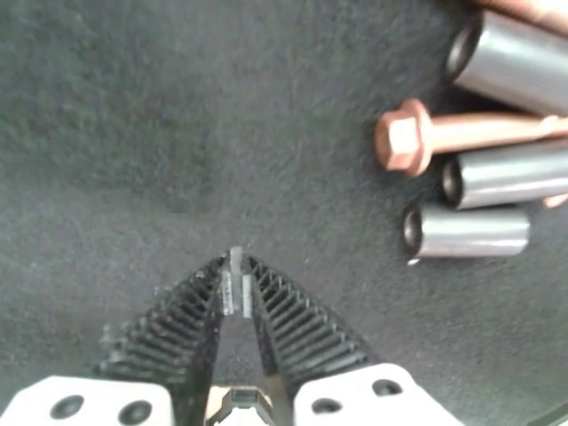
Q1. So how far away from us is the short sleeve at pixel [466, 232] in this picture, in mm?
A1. Approximately 120mm

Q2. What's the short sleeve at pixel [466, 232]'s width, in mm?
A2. Approximately 14mm

